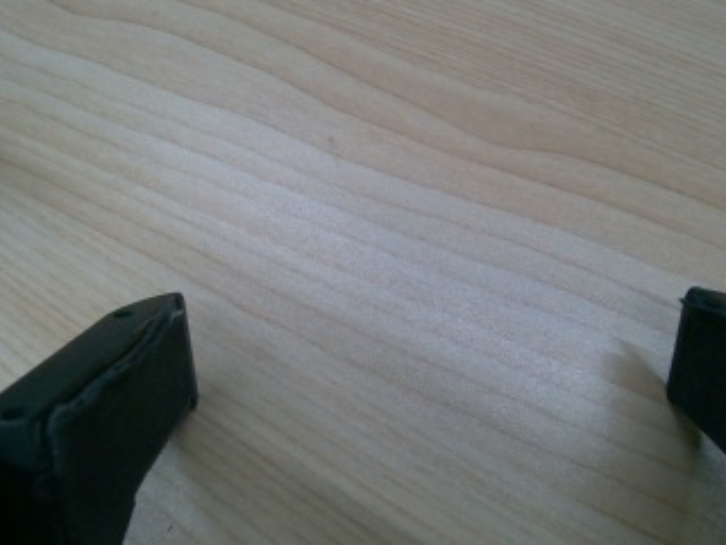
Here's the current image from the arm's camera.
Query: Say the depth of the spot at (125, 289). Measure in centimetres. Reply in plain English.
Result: The spot at (125, 289) sits 12 centimetres from the camera.
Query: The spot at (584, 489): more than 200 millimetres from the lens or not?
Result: Nope.
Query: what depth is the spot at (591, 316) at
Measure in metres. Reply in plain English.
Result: Along the camera's viewing axis, the spot at (591, 316) is 0.11 metres out.
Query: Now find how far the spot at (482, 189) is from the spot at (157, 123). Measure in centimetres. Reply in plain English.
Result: As the crow flies, the spot at (157, 123) to the spot at (482, 189) is 9 centimetres.
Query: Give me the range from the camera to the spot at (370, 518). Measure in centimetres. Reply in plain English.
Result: The z-distance from the camera to the spot at (370, 518) is 9 centimetres.
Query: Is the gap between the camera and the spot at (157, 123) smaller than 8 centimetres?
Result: Nope.
